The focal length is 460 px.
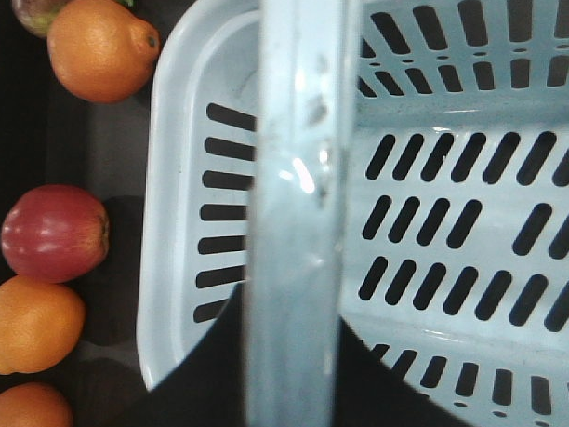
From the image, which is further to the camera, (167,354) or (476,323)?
(476,323)

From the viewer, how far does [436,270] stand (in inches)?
11.31

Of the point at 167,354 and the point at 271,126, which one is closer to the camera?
the point at 271,126

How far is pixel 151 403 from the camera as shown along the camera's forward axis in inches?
2.65

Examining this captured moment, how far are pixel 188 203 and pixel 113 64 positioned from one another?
0.739 feet

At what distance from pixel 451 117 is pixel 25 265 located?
0.369m

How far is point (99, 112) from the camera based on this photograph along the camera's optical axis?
1.595 feet

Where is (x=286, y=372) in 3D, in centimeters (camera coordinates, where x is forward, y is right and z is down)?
(6.7, 0.0, 2.3)

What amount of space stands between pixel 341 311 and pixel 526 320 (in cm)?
10.8

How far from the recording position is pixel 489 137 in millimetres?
273

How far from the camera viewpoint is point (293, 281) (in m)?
0.067

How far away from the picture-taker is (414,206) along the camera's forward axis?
11.63 inches

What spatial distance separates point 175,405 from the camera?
0.066 metres

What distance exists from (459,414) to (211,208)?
0.509 feet

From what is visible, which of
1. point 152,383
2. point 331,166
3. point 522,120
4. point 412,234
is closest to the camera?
point 331,166

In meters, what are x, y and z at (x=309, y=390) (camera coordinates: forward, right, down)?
(0.067, 0.003, 0.025)

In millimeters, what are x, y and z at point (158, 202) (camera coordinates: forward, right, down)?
(210, -58, -5)

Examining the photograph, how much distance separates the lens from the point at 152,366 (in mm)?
210

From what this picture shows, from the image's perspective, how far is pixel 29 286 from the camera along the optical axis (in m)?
0.437

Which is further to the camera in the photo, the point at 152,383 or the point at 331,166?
the point at 152,383

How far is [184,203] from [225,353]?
0.478ft

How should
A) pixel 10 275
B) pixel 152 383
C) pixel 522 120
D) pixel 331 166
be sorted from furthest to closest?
pixel 10 275, pixel 522 120, pixel 152 383, pixel 331 166

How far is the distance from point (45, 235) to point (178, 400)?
383 mm
